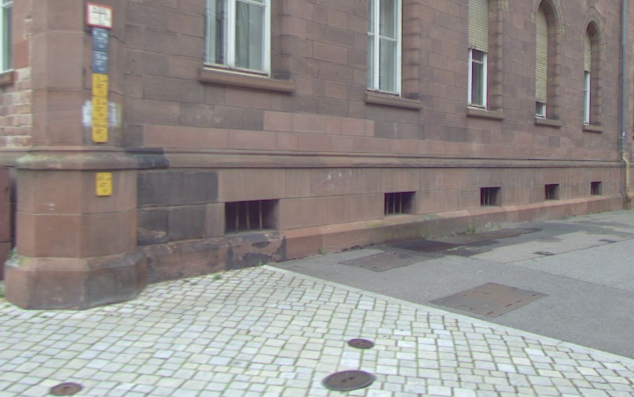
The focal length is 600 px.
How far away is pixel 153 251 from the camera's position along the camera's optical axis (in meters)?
6.16

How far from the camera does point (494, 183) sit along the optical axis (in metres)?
12.1

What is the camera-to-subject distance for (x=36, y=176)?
17.0 ft

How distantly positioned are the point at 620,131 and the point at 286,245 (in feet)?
47.3

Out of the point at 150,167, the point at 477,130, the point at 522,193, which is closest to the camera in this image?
the point at 150,167

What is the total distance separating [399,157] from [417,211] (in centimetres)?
98

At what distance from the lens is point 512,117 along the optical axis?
1271cm

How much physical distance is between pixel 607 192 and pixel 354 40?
37.8 feet

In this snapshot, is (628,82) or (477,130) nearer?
(477,130)

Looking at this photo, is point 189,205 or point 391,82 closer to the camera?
point 189,205

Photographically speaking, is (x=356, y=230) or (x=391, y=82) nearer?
(x=356, y=230)

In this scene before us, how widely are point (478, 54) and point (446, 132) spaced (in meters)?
2.86

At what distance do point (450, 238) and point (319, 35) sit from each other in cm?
395

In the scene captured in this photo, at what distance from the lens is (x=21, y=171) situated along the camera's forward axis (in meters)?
5.38

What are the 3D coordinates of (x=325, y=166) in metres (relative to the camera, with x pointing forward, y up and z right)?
(8.20, 0.43, 0.12)

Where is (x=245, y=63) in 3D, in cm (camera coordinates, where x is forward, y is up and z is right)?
(829, 181, -100)

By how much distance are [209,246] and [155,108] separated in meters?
1.57

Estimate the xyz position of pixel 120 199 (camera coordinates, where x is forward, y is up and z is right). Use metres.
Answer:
(5.49, 0.00, -1.82)

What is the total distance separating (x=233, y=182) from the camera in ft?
23.0

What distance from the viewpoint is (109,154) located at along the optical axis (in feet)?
17.9

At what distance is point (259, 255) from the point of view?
7213mm

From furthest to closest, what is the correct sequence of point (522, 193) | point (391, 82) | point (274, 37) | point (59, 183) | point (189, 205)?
point (522, 193)
point (391, 82)
point (274, 37)
point (189, 205)
point (59, 183)

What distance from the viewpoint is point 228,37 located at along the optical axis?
7.46 m
